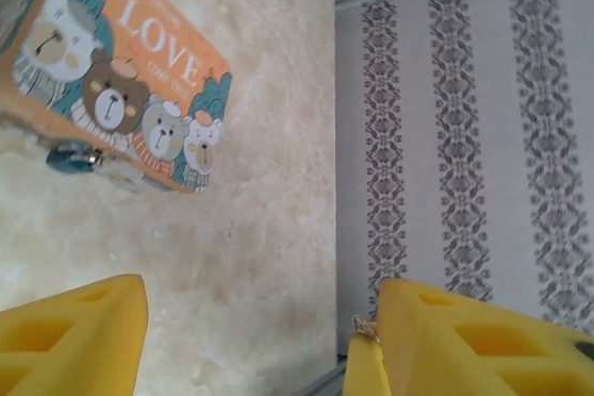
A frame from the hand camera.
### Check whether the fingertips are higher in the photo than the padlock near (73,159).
No

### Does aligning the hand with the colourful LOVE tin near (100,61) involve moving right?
No

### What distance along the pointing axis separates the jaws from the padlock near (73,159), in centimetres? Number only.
19.0

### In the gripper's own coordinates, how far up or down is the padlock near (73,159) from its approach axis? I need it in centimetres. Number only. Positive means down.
6.7

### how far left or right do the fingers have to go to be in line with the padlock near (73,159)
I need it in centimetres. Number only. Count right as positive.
-13.2

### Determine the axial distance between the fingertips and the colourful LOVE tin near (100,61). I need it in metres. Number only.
0.193

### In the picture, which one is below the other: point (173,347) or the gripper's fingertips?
Point (173,347)

